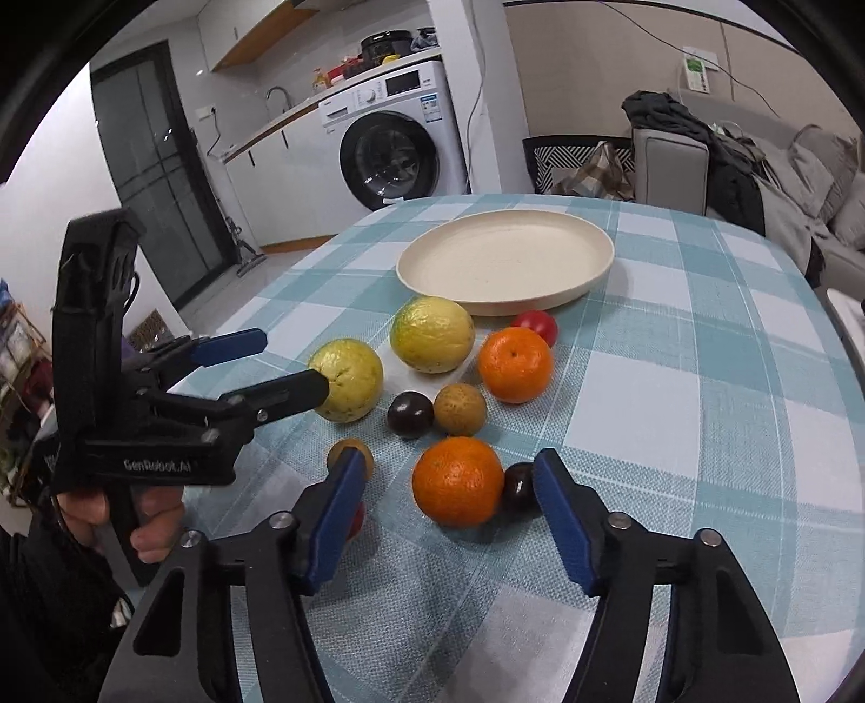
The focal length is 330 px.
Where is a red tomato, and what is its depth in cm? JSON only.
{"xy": [536, 325], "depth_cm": 19.3}
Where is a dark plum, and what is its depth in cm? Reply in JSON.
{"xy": [410, 414], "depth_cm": 17.2}
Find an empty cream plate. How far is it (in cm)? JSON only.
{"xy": [503, 260], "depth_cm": 30.4}
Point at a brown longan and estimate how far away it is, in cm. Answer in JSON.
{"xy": [460, 409], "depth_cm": 16.3}
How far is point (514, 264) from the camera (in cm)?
29.5
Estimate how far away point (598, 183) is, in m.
1.180
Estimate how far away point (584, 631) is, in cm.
9.5
